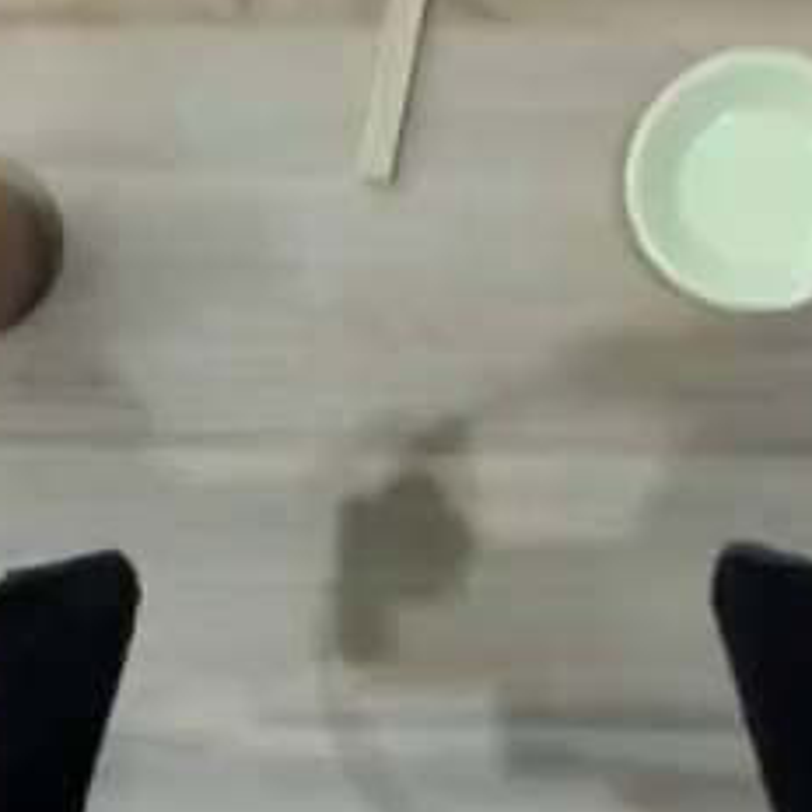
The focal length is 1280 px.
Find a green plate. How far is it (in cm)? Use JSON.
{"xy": [761, 176], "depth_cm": 39.3}
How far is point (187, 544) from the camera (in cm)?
41.5
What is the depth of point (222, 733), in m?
0.417
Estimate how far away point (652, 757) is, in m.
0.408
